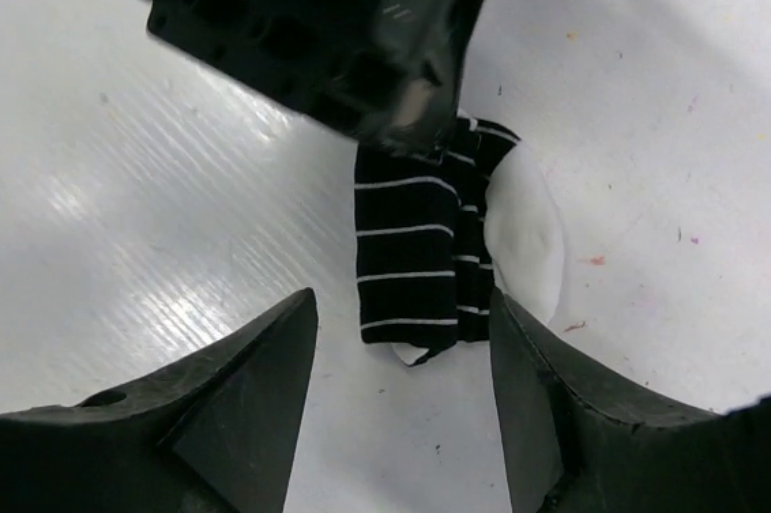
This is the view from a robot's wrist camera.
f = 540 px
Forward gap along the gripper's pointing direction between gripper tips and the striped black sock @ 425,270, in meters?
0.026 meters

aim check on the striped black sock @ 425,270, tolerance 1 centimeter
no

